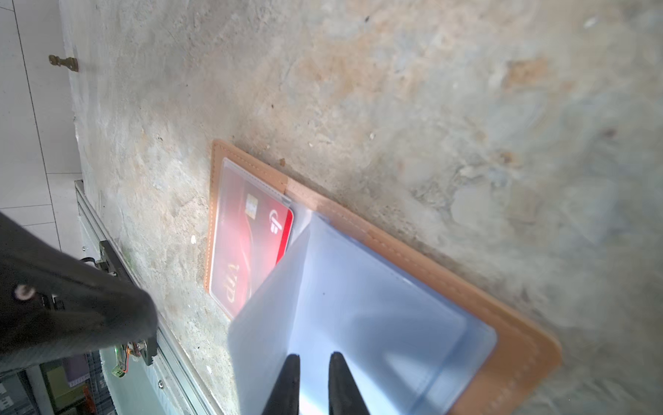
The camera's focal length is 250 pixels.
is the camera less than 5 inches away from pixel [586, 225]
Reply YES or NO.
YES.
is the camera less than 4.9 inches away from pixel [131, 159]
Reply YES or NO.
NO.
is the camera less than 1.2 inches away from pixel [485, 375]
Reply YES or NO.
NO.
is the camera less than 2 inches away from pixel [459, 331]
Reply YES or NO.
NO.
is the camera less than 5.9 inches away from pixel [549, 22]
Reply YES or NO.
YES.
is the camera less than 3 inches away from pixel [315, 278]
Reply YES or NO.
NO.
